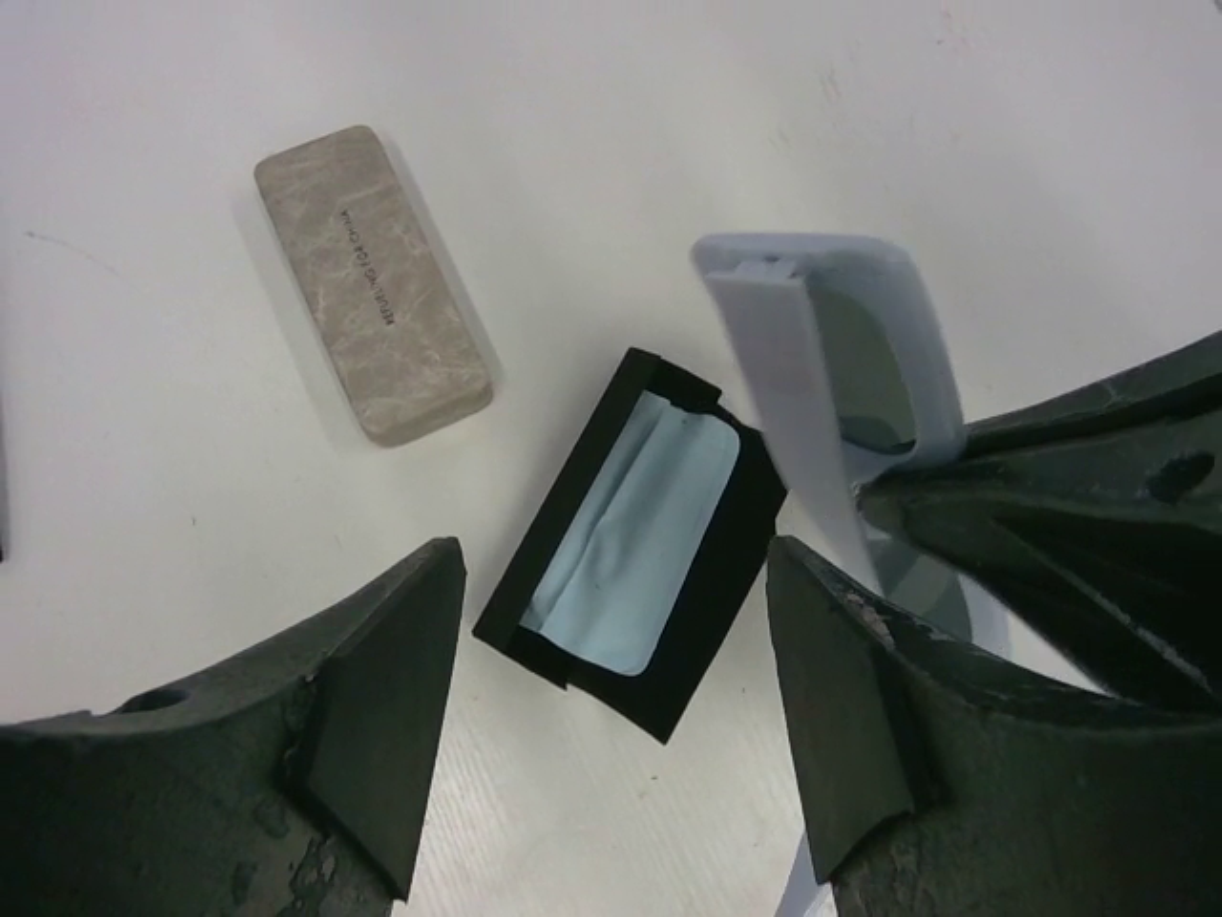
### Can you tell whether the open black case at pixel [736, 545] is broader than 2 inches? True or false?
True.

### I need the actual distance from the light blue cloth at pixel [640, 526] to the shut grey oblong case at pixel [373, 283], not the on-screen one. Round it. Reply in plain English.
Somewhere around 7 inches.

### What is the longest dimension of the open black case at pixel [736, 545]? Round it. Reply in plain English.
It measures roughly 6 inches.

